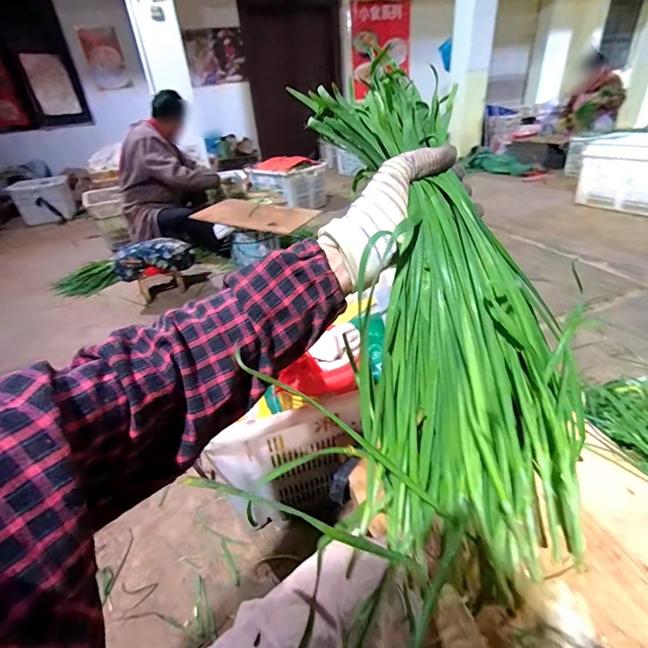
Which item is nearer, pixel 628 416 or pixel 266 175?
pixel 628 416

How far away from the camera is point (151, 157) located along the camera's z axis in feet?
6.005

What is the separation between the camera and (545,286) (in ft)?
5.040

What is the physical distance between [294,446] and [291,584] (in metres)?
0.246

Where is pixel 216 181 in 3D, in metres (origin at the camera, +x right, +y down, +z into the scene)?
(-0.599, -0.796, 1.997)

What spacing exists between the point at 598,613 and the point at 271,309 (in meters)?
0.530

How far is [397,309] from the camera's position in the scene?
311mm

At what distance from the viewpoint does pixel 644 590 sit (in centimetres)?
44.3

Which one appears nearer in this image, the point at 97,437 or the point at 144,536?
the point at 97,437

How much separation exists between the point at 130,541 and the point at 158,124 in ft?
6.268

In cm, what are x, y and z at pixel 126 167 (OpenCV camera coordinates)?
(-102.6, -81.4, 186.7)

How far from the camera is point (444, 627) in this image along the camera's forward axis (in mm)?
224

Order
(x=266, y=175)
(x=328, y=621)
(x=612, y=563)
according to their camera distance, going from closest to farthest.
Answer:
1. (x=328, y=621)
2. (x=612, y=563)
3. (x=266, y=175)

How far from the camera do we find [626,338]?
3.746 feet

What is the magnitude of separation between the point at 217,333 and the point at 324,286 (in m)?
0.095

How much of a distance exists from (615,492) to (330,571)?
1.484ft

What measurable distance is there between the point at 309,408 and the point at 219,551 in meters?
0.410

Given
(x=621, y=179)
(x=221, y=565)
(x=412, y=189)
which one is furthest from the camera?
(x=621, y=179)

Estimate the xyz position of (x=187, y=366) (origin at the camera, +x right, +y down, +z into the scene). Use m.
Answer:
(-0.105, 0.033, 0.277)

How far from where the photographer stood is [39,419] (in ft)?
0.625

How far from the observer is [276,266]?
0.985 feet

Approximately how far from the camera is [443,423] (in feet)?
0.976

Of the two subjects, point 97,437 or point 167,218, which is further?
point 167,218
